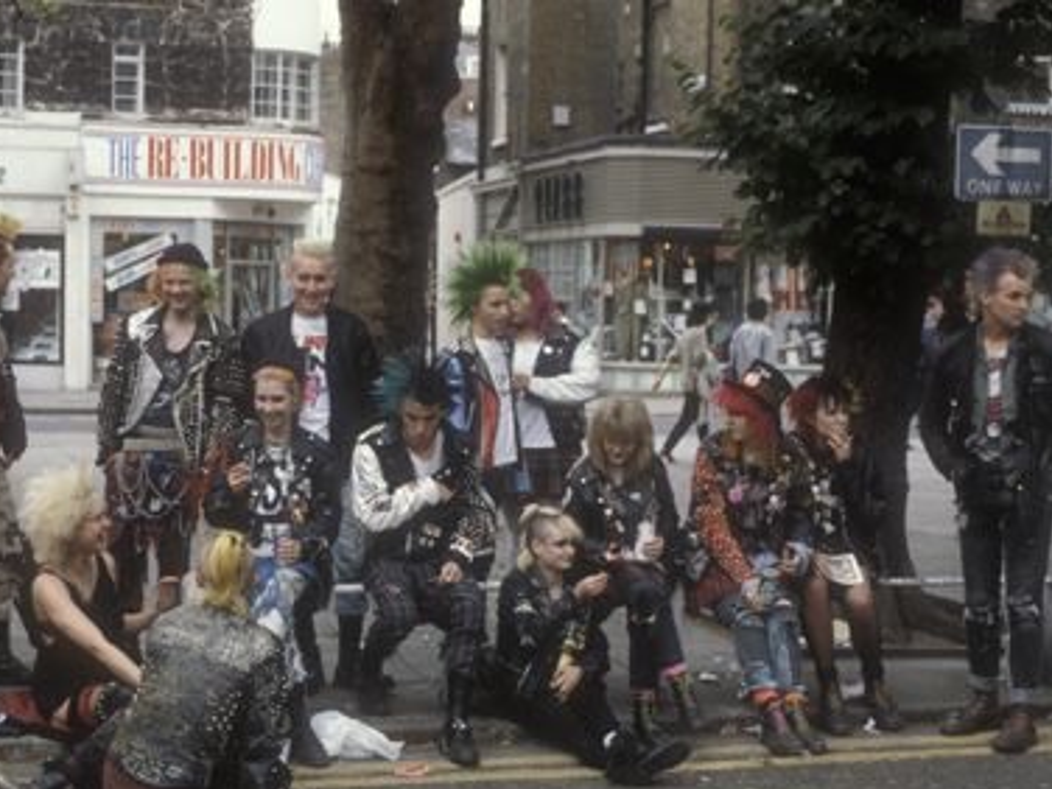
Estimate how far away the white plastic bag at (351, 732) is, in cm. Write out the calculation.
Opposite edges: (310, 721), (400, 758)
Real size ≈ 35.4 cm
Size in the image = √((400 - 310)² + (758 - 721)²) = 97 px
Focal length ≈ 2010 px
Depth = focal length × real size / size in the image = 2010 × 35.4 / 97 = 733.5 cm
